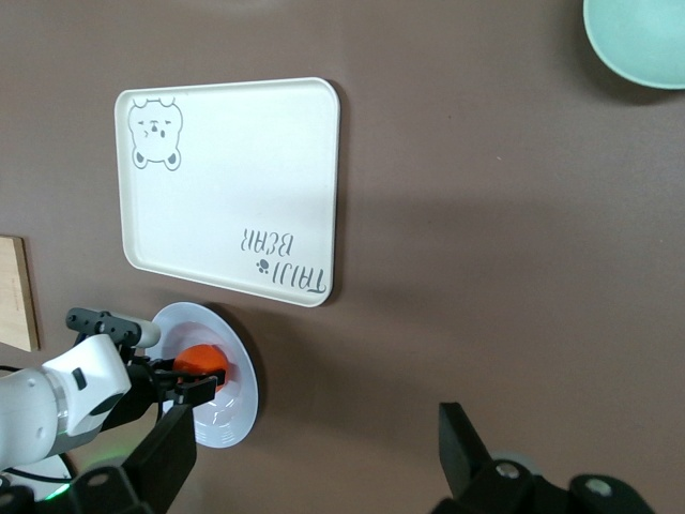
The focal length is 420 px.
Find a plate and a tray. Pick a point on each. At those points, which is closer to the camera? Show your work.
Plate: at (225, 420), depth: about 59.3 cm
Tray: at (229, 165), depth: about 53.9 cm
Comparison: 53.9 < 59.3
Closer: tray
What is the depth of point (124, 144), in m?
0.625
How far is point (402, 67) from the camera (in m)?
0.419
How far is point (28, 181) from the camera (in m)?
0.774
